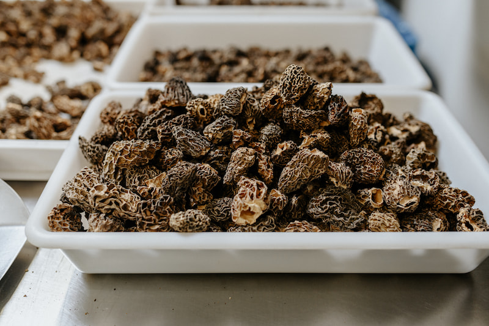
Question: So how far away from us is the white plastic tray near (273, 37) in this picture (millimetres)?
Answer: 626

